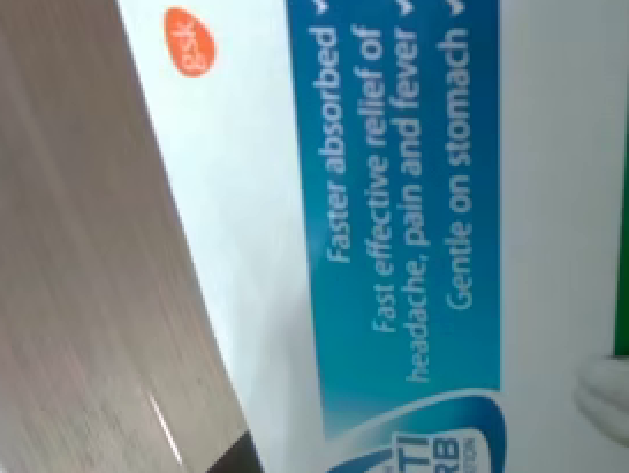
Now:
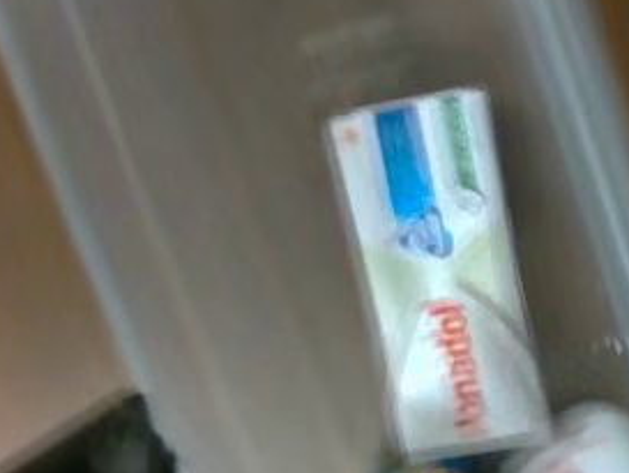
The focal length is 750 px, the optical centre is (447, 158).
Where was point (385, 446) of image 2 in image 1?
hidden
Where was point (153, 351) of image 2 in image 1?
[107, 272]
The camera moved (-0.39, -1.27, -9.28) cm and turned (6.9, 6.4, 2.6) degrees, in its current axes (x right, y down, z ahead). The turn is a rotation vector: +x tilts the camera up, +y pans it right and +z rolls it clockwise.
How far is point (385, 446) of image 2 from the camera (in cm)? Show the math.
In image 1: hidden, so can't triangulate
Depth by eye ≈ 28.8 cm
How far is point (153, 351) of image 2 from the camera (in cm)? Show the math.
In image 1: (107, 272)
Lens distortion: small
With the camera's turn undone = (107, 272) rotated by (-6.9, -6.4, -2.6) degrees = (-3, 396)
Shift in x = -3 - 153 = -156 px
Pixels from centre = -3 - 447 = -450 px
Depth = (focal length · move right - pixels from centre · move ahead) / shift = (750 · (-0.39) - (-450) · (-9.28)) / (-156) = (-292.5 - 4176) / (-156) = -4468.5 / (-156) = 28.6 cm
